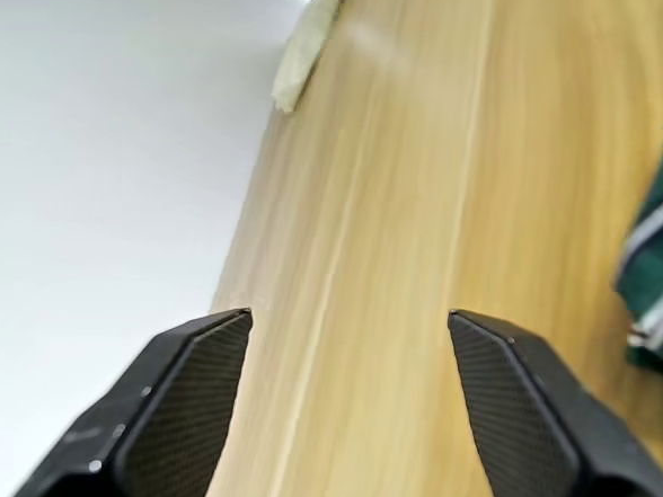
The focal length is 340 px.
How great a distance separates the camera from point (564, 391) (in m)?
0.056

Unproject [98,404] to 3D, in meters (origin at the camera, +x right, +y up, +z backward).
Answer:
(-0.039, -0.026, -0.056)

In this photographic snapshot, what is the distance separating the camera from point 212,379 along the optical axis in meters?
0.075

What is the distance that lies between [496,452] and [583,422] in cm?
2.3

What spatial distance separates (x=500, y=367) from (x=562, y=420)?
0.016 m

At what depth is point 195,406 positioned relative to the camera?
67mm

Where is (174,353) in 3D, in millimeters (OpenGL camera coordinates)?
(-31, -21, -66)

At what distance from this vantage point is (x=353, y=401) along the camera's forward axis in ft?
0.702

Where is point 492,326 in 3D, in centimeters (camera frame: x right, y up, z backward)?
(3.7, -1.8, -7.6)

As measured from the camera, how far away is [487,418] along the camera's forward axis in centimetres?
7.2

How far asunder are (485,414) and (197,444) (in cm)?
6.2

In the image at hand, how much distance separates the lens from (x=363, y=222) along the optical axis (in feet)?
0.918

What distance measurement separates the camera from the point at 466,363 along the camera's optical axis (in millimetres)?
85

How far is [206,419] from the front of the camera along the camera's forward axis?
0.071 m

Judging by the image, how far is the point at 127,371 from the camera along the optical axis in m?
0.062
